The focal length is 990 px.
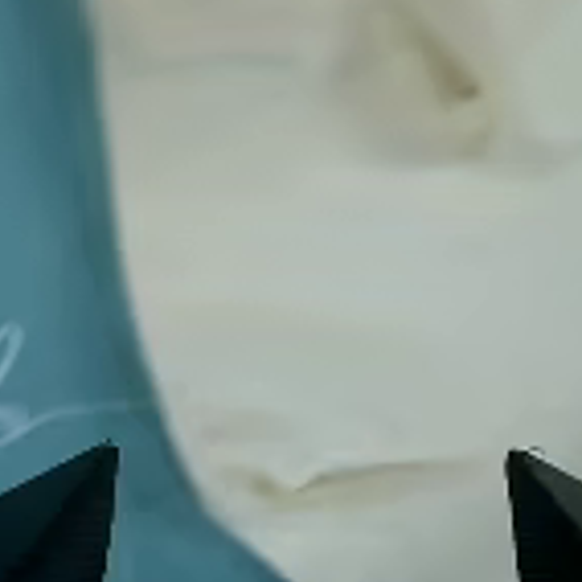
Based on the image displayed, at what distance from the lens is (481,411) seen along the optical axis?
30.4 centimetres

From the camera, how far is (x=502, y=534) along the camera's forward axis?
0.355 metres

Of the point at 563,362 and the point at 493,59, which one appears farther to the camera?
the point at 563,362

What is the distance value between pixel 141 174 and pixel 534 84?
9.9cm

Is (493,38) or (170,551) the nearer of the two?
(493,38)

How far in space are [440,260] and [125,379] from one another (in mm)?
87

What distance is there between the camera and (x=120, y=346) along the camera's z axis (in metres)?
0.232

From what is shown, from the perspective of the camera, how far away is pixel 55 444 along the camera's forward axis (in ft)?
0.791

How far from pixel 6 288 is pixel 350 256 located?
83 mm

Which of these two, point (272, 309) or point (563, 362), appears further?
point (563, 362)

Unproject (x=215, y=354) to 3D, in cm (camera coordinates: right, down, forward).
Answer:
(-1.9, 1.6, 24.5)

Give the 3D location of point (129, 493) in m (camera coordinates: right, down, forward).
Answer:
(-0.043, 0.054, 0.263)

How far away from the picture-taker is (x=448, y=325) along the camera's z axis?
0.274m

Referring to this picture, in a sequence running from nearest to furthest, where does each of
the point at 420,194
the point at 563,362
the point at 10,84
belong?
the point at 10,84 < the point at 420,194 < the point at 563,362

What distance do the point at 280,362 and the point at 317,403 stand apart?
0.022m

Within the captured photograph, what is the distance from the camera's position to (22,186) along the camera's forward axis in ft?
0.652

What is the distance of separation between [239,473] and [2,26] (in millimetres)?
143

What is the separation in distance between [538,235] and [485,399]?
0.059 metres

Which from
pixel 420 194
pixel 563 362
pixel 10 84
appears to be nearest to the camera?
pixel 10 84

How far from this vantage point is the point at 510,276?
0.274 meters

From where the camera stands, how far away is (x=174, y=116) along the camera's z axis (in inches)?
8.01

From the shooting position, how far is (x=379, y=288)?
0.255m

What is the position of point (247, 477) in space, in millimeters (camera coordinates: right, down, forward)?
(-12, 53, 278)
